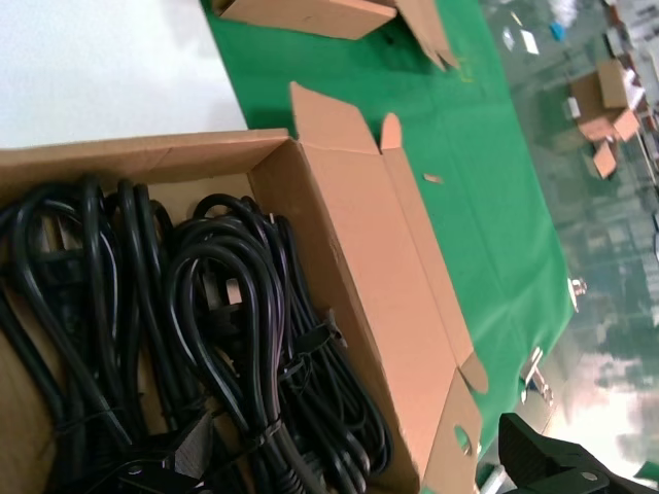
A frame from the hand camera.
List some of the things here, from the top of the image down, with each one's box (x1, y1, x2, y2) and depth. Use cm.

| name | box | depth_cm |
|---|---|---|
| white paper sheet | [0, 0, 246, 148] | 21.6 |
| blue plastic object | [550, 22, 566, 41] | 363.7 |
| white paper sheet | [521, 30, 539, 55] | 316.2 |
| open cardboard box | [569, 60, 639, 170] | 332.2 |
| open cardboard box | [0, 84, 487, 494] | 29.9 |
| metal clamp | [520, 347, 554, 407] | 53.4 |

